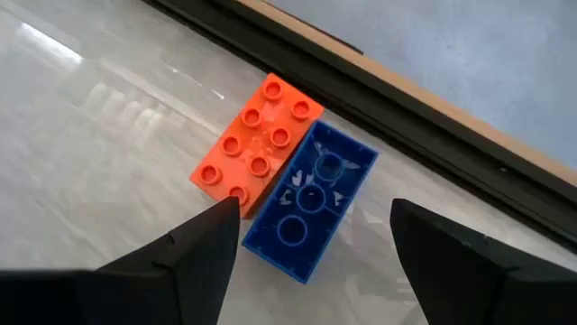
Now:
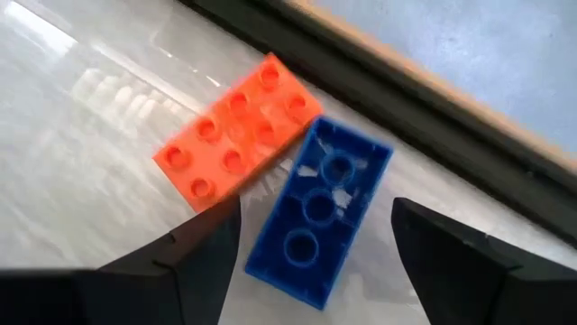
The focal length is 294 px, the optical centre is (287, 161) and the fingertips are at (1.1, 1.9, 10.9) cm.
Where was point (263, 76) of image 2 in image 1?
[267, 90]
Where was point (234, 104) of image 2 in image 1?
[248, 118]
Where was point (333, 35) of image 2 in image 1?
[327, 54]
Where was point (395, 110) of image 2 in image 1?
[386, 120]
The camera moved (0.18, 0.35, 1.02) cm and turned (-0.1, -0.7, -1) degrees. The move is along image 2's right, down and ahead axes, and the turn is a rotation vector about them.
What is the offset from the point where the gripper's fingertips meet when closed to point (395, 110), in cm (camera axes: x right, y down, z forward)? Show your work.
Match in image 1: (386, 120)
Lens distortion: small
Corrected for the turn = (386, 120) rotated by (0.1, 0.7, 1) degrees = (391, 121)
Parallax in y = 121 - 110 = 11 px
Pixels from centre = 121 - 161 = -40 px
Depth = (focal length * move down - pixels from centre * move ahead) / parallax = (294 * 0.35 - (-40) * 1.02) / 11 = (102.9 - (-40.8)) / 11 = 143.7 / 11 = 13.1 cm
Right of the camera = (x - centre x) * depth / focal length = (395 - 287) * 13.1 / 294 = 4.8 cm
Down from the camera = (y - centre y) * depth / focal length = (110 - 161) * 13.1 / 294 = -2.3 cm
Offset = (right, down, depth) - fingertips = (4.8, -2.3, 13.1) - (1.1, 1.9, 10.9) = (3.7, -4.2, 2.2) cm
Is that point where the fingertips would close? no
